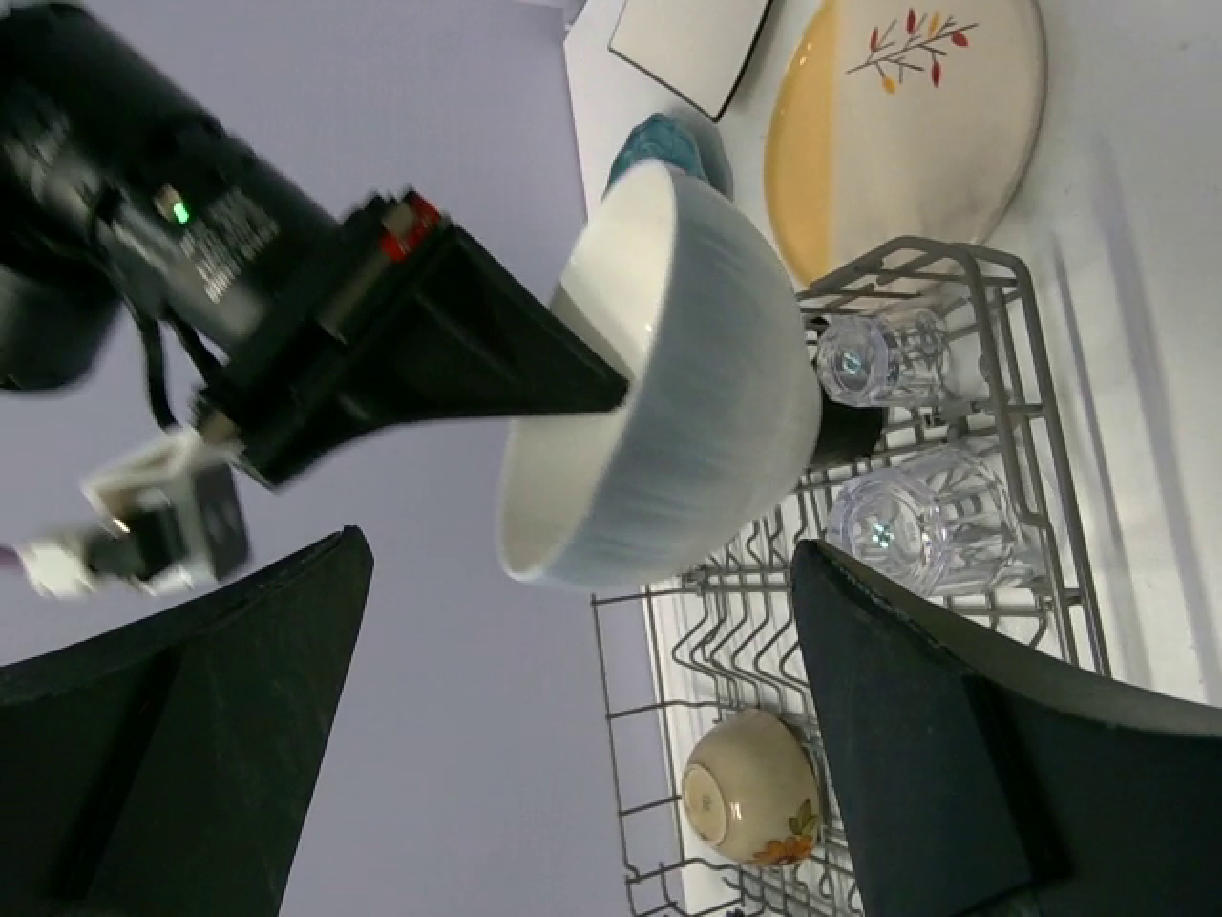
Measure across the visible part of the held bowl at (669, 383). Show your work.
True span ≈ 9.6 cm
Edges: (615, 586), (735, 209)
Span in pixels = sqrt((735 - 615)^2 + (586 - 209)^2) = 396 px
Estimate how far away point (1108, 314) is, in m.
0.350
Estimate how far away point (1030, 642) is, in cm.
39.5
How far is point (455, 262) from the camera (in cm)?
23.2
